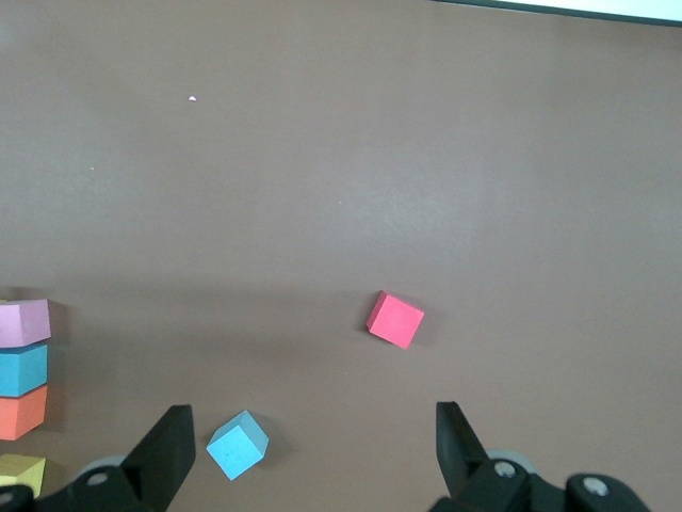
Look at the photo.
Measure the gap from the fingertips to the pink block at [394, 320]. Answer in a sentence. The gap between the jaw tips and the pink block at [394, 320] is about 0.428 metres.
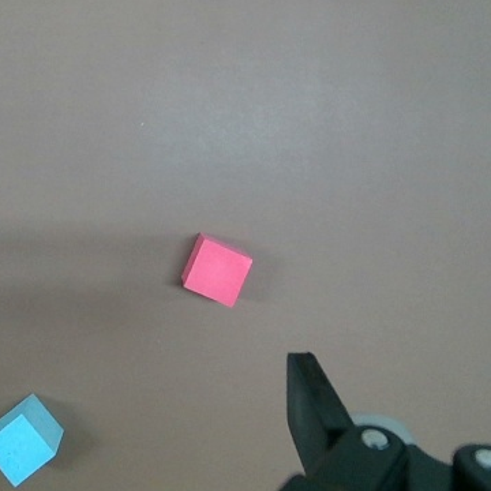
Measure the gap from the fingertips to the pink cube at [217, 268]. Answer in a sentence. The gap between the jaw tips and the pink cube at [217, 268] is about 0.429 metres.
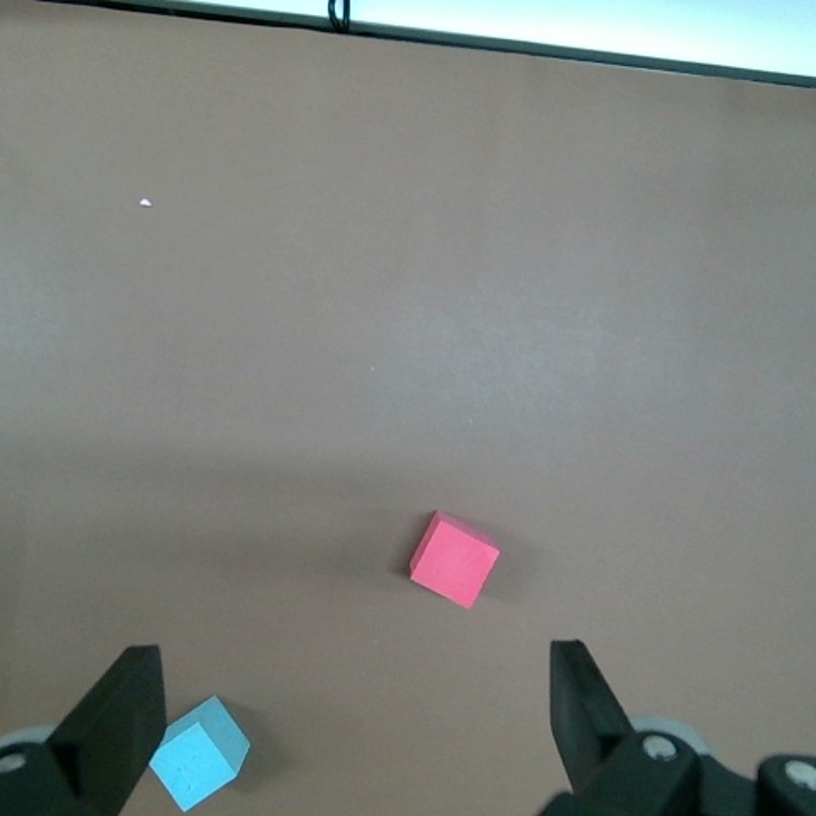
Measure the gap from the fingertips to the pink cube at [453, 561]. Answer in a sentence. The gap between the jaw tips and the pink cube at [453, 561] is about 0.424 metres.
